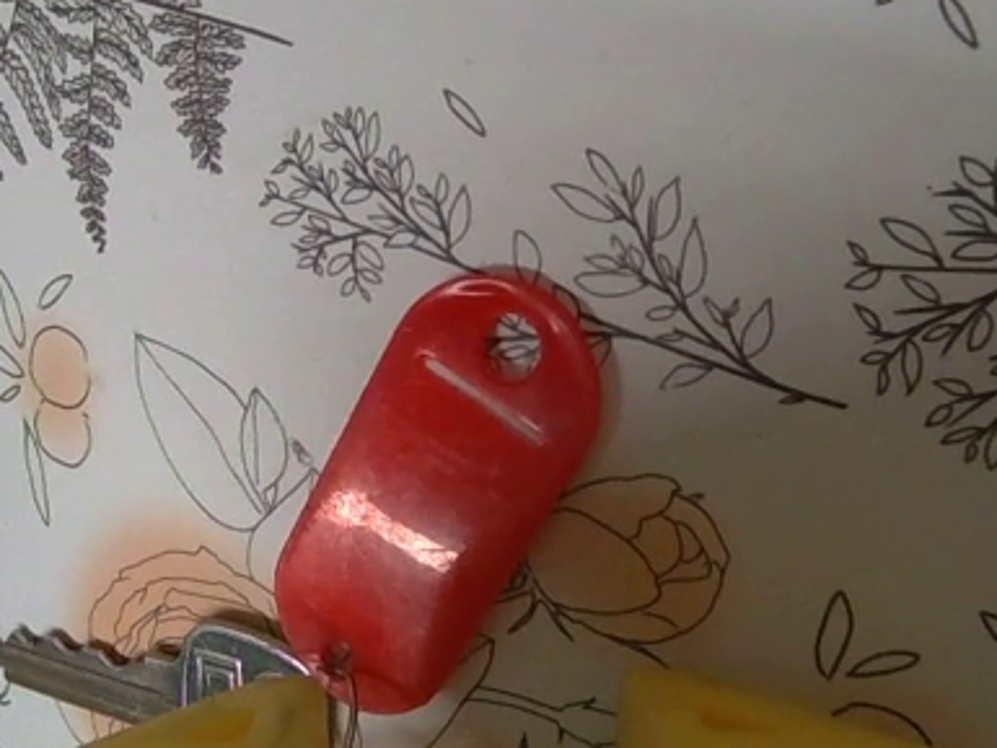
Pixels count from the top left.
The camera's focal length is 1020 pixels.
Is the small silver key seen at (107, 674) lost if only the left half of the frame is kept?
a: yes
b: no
b: no

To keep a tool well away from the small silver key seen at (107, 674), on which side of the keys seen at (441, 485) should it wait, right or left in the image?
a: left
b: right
b: right

